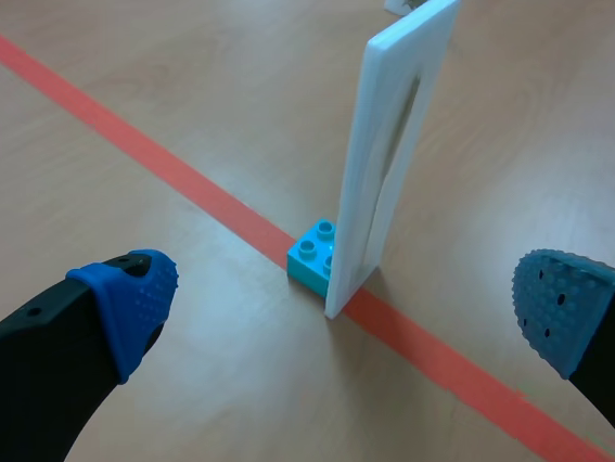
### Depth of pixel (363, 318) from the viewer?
222 mm

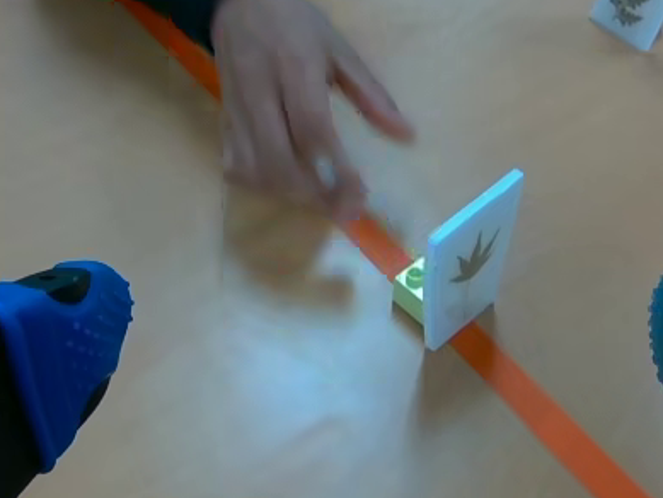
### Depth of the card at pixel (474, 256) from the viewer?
308 mm

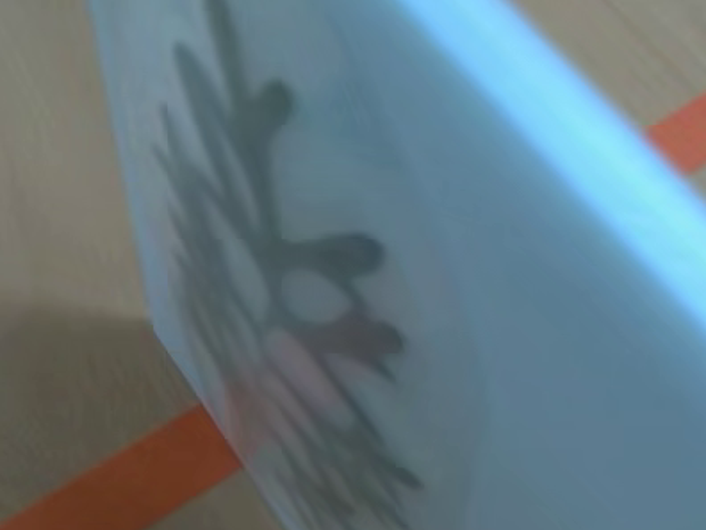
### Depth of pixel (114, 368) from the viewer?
184 mm

